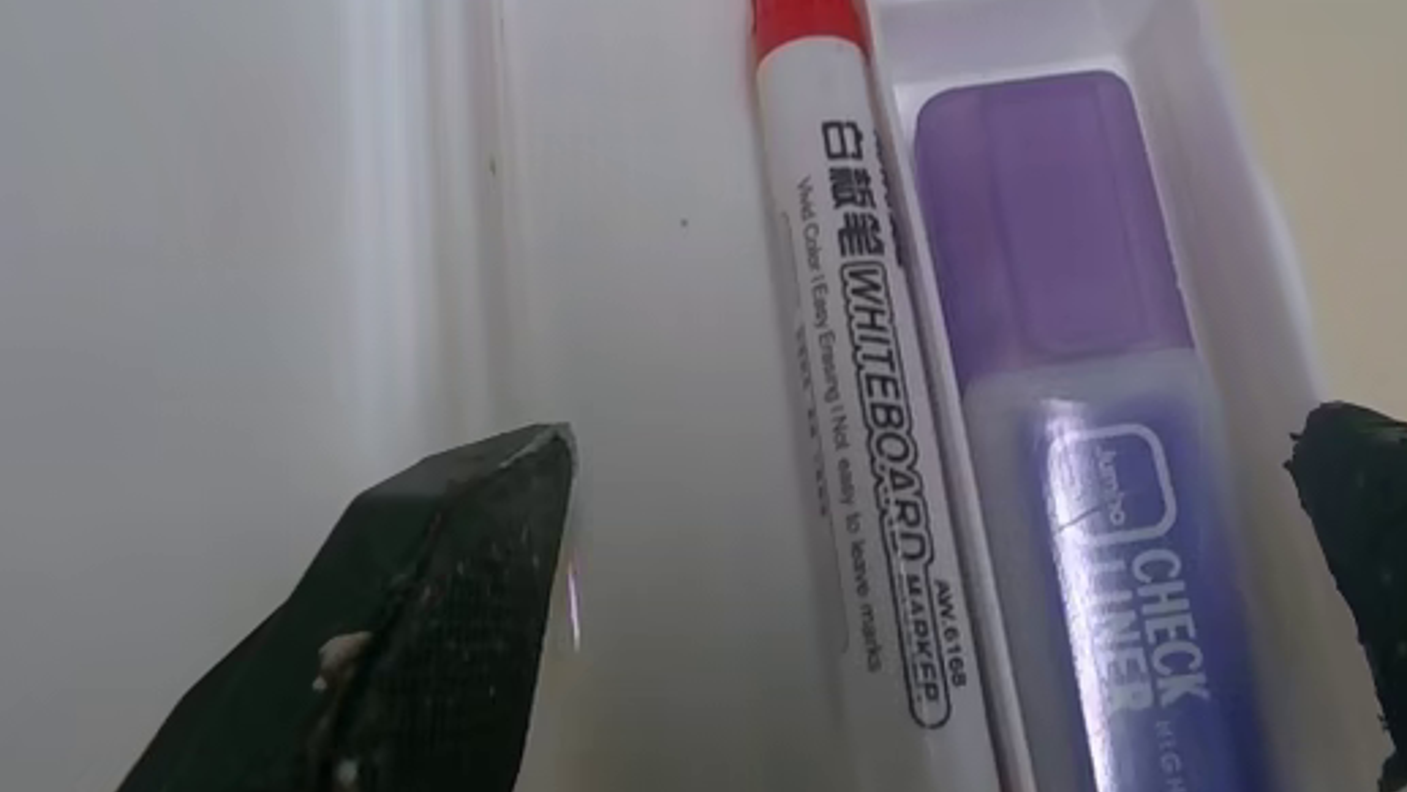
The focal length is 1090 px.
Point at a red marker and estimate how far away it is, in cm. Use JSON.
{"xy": [855, 523], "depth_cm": 10.6}
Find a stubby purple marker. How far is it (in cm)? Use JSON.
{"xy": [1100, 523], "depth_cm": 10.4}
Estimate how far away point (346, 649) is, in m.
0.06
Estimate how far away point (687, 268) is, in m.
0.13
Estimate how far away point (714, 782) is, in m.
0.11
